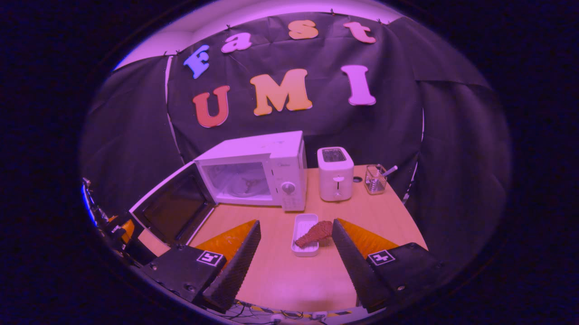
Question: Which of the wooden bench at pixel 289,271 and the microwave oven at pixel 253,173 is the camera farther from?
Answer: the microwave oven

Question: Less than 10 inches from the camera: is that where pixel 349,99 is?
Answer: no

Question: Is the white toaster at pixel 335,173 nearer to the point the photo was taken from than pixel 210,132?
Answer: yes

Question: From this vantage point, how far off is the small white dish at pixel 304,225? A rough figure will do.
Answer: approx. 17 inches

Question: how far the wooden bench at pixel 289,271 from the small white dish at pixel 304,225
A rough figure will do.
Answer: approx. 7 inches

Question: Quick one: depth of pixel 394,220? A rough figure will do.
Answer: approx. 14 inches

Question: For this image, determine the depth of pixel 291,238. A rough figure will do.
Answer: approx. 15 inches

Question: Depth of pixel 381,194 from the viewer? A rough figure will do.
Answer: approx. 20 inches

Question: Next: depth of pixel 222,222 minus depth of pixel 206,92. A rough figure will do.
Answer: approx. -11 inches

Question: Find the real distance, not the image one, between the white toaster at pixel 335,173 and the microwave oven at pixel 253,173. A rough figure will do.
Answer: approx. 15 inches

